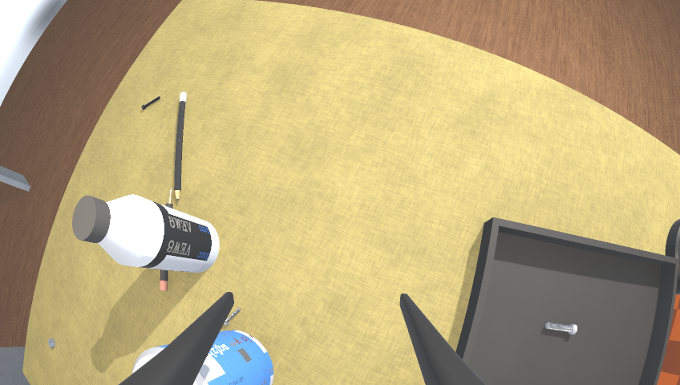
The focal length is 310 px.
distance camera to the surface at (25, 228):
138.5 cm
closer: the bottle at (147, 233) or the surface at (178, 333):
the bottle at (147, 233)
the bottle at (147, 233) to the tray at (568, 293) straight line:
34.9 cm
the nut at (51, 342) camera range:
28.3 cm
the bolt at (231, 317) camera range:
26.2 cm
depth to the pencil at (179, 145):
31.9 cm
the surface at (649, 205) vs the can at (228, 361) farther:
the surface at (649, 205)
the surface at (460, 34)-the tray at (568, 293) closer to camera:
the tray at (568, 293)
